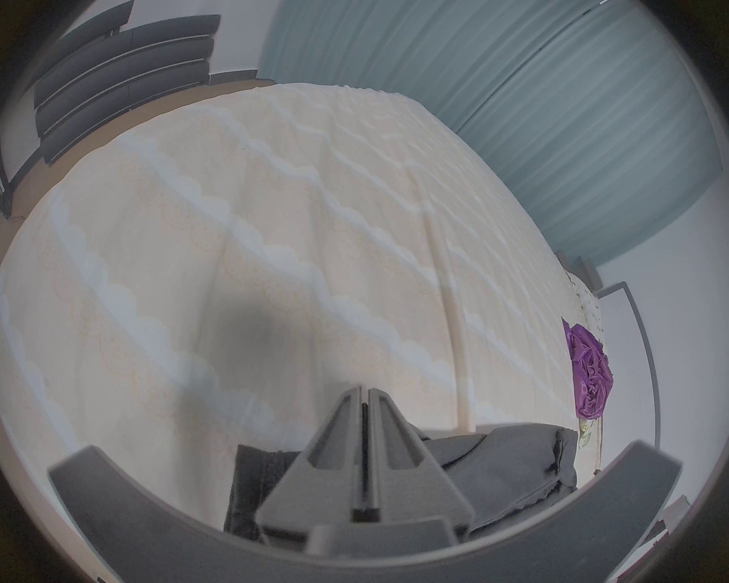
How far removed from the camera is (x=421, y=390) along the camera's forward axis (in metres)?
0.122

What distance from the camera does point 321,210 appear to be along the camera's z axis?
14.3 cm

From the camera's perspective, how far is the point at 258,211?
0.117 metres

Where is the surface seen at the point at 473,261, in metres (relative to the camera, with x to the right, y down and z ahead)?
(0.138, -0.037, 0.228)

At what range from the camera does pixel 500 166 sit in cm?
105.4

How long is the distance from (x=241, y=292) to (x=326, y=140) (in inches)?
7.75

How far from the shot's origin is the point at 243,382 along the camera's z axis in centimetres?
7.8

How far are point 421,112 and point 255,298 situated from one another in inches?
37.38

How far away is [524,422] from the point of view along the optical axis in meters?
0.169

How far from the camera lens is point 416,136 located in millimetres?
371

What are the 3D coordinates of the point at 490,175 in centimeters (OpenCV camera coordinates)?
(54.4, -49.8, 68.2)

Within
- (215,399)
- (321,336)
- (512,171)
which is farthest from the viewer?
(512,171)

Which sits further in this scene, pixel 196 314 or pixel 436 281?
pixel 436 281

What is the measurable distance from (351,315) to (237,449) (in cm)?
9.3

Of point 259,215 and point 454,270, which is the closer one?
point 259,215

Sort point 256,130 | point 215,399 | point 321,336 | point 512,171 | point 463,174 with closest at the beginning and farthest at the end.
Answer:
1. point 215,399
2. point 321,336
3. point 256,130
4. point 463,174
5. point 512,171

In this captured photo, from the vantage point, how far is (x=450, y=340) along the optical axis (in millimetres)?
152

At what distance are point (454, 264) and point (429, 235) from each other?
42mm

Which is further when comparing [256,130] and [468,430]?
[256,130]

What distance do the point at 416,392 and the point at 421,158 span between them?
36.9 centimetres

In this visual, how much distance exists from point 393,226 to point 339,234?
0.060 metres

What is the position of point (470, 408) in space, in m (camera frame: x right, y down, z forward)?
(0.084, 0.093, 0.130)

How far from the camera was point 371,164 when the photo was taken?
21.3 centimetres
